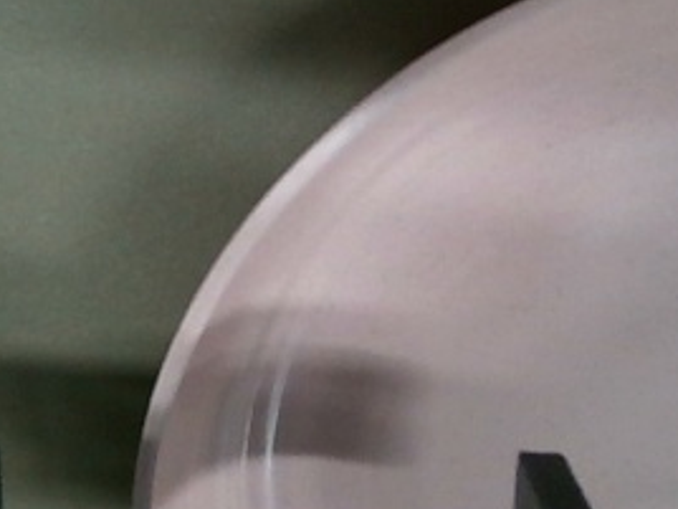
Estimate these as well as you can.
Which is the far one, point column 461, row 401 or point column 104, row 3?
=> point column 461, row 401
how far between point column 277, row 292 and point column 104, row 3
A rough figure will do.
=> 54 mm
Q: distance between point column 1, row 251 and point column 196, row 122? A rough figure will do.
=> 41 mm
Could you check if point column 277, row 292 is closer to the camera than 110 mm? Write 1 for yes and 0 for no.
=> 0
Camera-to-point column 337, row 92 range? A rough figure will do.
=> 158 mm
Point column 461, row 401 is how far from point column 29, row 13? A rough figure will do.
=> 99 mm
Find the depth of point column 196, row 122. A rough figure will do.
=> 158 mm
